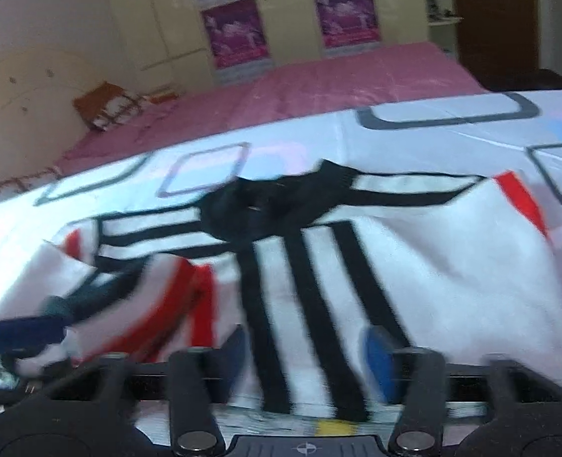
the spot at (x=130, y=60) distance from lens = 2.3 m
depth at the spot at (x=277, y=21) = 2.2 m
distance from camera to the spot at (x=14, y=170) = 1.3 m
